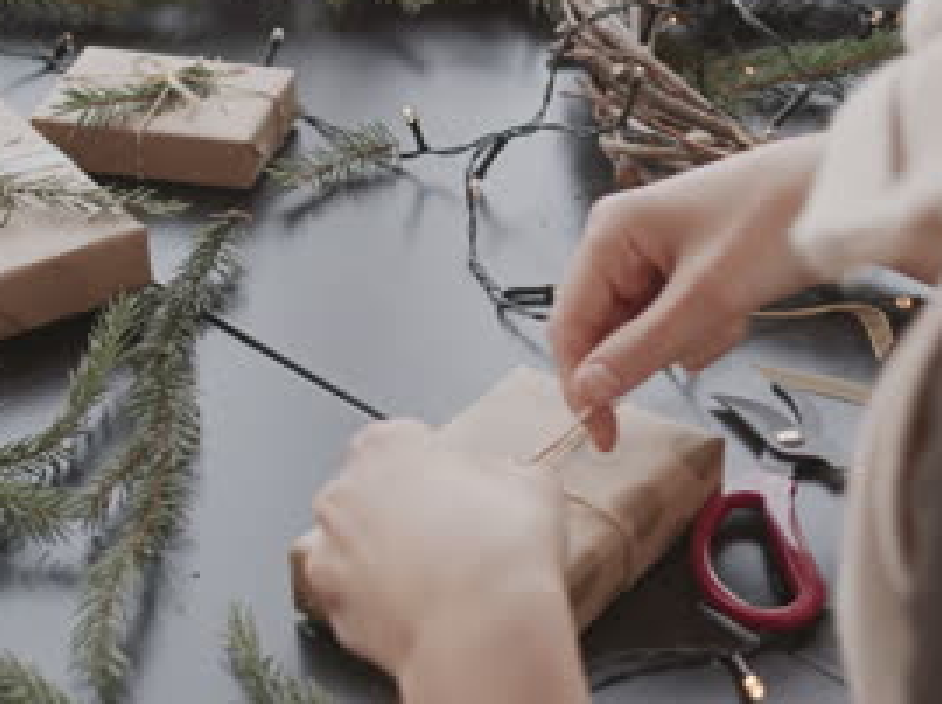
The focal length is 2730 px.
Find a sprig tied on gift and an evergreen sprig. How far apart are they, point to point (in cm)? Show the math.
Sprig tied on gift: pixel (15, 180), depth ≈ 126.4 cm
Evergreen sprig: pixel (148, 460), depth ≈ 114.6 cm
Gap across the image ≈ 14.9 cm
Depth gap = 126.4 - 114.6 = 11.8 cm
Distance = √(gap across the image² + depth gap²) = √(14.9² + 11.8²) = 19.0 cm
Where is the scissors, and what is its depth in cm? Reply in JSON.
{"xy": [775, 516], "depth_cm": 113.3}
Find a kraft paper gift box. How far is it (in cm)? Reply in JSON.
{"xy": [593, 485], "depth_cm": 110.9}
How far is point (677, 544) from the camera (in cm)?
112.6
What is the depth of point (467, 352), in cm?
122.7
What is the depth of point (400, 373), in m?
1.214
